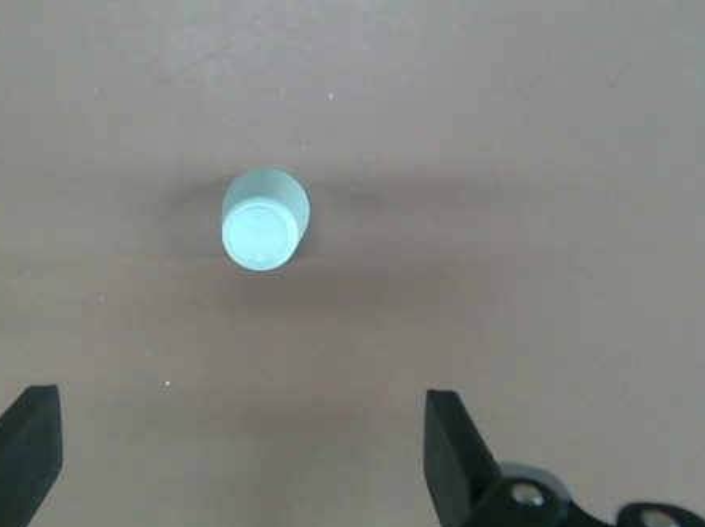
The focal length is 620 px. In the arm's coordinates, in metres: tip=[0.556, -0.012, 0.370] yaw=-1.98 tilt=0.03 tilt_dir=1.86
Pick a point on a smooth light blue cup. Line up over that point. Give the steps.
Smooth light blue cup: at (266, 208)
Where the gripper would land: (281, 208)
Gap right in the picture ≈ -0.011 m
Gap up in the picture ≈ 0.001 m
Picture right, in the arm's axes = (cos(yaw), sin(yaw)) = (cos(-1.98), sin(-1.98)) = (-0.398, -0.917)
Picture up, in the arm's axes = (-sin(yaw), cos(yaw)) = (0.917, -0.398)
Move = gap right * picture right + gap up * picture up = -0.011 * (-0.398, -0.917) + 0.001 * (0.917, -0.398) = (0.005, 0.010) m
Goal = tip + move = (0.556, -0.012) + (0.005, 0.010) = (0.561, -0.002) m
Distance to move = sqrt(0.005^2 + 0.010^2) = 0.011 m
Lined up to begin with (within 0.02 m)? 0.011 < 0.02, so yes
